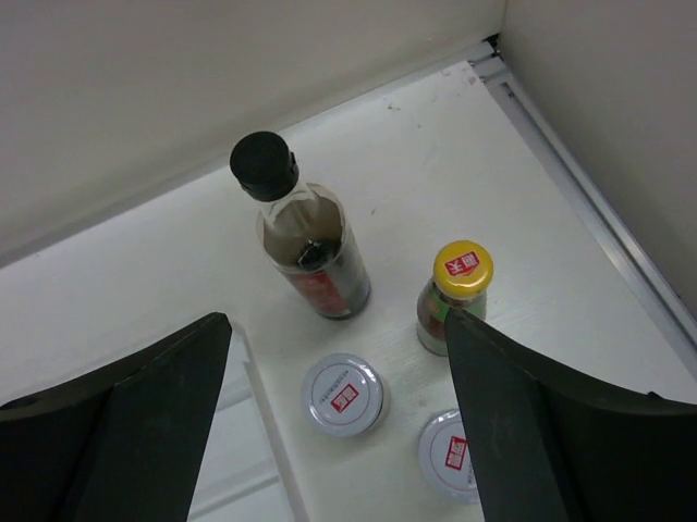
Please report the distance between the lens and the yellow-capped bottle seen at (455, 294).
Around 24.4 centimetres
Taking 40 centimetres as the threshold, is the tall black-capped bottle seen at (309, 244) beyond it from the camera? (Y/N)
N
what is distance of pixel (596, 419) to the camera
Around 5.7 centimetres
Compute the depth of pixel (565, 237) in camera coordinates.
Around 43.2 centimetres
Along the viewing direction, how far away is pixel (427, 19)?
Around 48.3 centimetres
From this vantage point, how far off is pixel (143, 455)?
Around 8.9 centimetres
